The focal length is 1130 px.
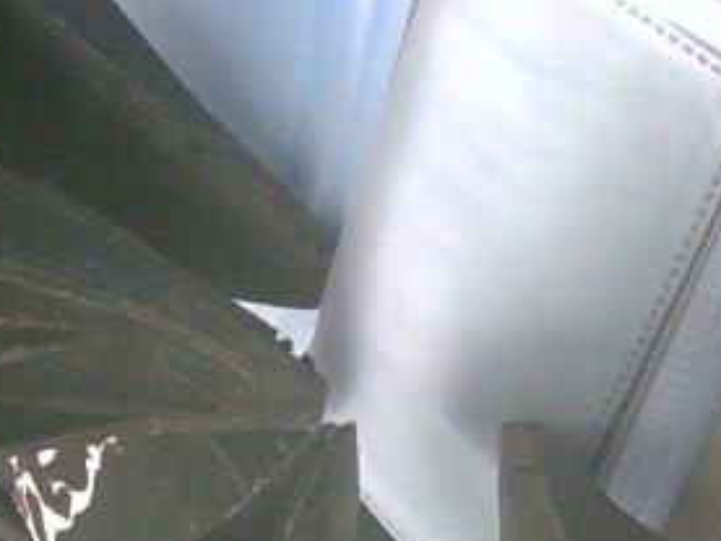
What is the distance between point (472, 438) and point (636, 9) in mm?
66

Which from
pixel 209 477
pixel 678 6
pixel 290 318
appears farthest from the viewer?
pixel 209 477

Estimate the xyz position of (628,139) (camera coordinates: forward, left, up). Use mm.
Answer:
(132, -32, 16)

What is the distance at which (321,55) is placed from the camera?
0.176 meters

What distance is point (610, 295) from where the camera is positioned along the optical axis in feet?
0.454

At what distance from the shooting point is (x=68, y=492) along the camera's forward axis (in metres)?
0.301

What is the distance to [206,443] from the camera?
243mm

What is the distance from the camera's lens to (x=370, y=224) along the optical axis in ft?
0.559

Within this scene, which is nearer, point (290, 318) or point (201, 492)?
point (290, 318)

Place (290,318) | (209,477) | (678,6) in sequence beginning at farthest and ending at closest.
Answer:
(209,477) > (290,318) > (678,6)

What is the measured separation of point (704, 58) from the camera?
12.3cm

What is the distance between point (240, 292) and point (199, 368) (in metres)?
0.031

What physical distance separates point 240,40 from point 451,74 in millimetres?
52

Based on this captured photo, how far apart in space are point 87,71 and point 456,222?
0.177ft

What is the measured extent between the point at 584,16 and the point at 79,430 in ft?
0.310

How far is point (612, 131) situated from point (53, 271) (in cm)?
6.9

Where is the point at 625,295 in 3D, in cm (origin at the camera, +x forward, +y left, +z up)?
(13.7, -3.3, -0.3)

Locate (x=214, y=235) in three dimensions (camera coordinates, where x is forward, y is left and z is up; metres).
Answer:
(0.179, 0.022, 0.005)

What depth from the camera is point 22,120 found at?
16.4cm

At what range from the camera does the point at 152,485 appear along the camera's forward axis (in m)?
0.266

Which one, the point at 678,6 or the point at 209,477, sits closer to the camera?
the point at 678,6

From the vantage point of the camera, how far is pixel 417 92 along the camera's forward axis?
159 millimetres

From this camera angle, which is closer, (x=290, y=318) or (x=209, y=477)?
(x=290, y=318)
